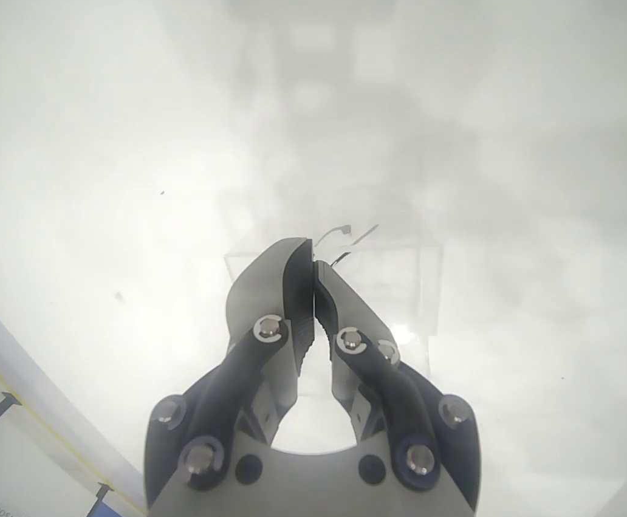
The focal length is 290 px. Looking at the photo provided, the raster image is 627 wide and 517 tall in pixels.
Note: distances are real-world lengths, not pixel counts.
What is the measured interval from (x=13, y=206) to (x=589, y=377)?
16.42 inches

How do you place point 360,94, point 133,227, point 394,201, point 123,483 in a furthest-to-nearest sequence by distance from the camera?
point 123,483 > point 133,227 > point 394,201 > point 360,94

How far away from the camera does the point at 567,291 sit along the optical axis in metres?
0.152

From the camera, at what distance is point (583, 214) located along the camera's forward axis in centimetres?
13.1

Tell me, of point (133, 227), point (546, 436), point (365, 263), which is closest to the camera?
point (365, 263)

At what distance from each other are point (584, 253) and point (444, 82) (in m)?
0.111

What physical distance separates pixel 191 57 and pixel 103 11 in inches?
1.90

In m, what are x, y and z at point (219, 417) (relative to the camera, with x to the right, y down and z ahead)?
(-0.022, 0.037, 0.066)

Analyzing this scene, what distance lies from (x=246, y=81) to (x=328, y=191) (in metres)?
0.063

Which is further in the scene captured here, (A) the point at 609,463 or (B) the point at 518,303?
(A) the point at 609,463

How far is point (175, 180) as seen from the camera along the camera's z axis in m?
0.166

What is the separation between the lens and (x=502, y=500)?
27.1cm

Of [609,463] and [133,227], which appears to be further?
[609,463]

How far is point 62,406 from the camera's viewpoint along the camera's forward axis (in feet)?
6.572

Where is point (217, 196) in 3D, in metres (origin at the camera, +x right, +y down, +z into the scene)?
(-0.054, -0.035, 0.166)

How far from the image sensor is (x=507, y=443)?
0.736ft

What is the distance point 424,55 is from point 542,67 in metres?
0.046

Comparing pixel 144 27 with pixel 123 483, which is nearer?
pixel 144 27

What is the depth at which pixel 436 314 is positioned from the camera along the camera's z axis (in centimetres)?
17.7

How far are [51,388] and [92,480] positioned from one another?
150.4 cm

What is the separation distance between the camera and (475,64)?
0.371 ft

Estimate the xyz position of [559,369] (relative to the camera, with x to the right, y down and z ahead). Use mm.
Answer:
(161, 73, 178)

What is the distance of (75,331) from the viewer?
10.30 inches
